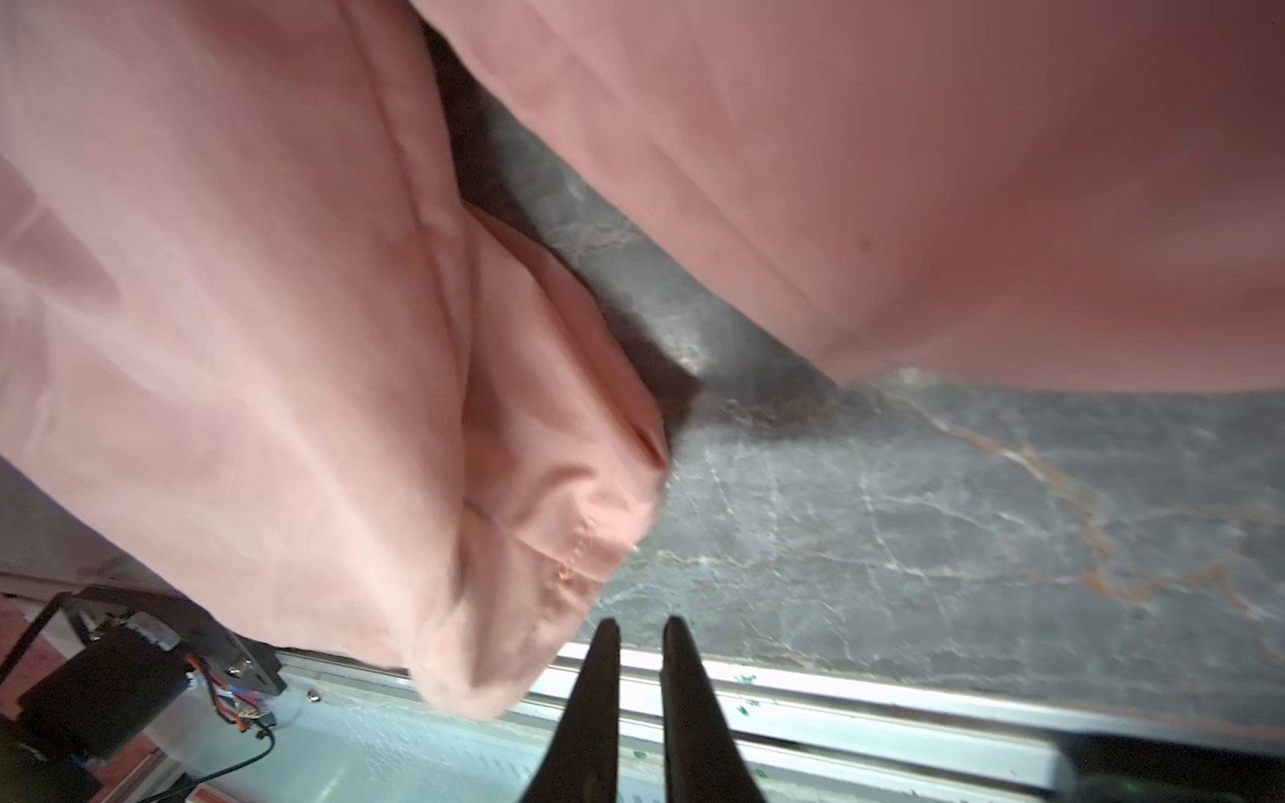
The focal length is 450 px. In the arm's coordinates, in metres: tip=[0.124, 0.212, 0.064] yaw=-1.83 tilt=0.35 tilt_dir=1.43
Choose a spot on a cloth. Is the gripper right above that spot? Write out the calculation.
Cloth: pixel (318, 389)
Spot straight below the gripper: (688, 482)
Offset right in the picture ≈ -0.061 m
Offset up in the picture ≈ 0.048 m
Picture right, in the arm's axes = (cos(yaw), sin(yaw)) = (cos(-1.83), sin(-1.83)) = (-0.256, -0.967)
Picture up, in the arm's axes = (-sin(yaw), cos(yaw)) = (0.967, -0.256)
Move = offset right × picture right + offset up × picture up = -0.061 × (-0.256, -0.967) + 0.048 × (0.967, -0.256) = (0.062, 0.047) m
Target = tip + move = (0.124, 0.212) + (0.062, 0.047) = (0.186, 0.259) m
Distance to move = √(0.062² + 0.047²) = 0.078 m
Lined up (within 0.02 m)? 0.078 ≥ 0.02, so no
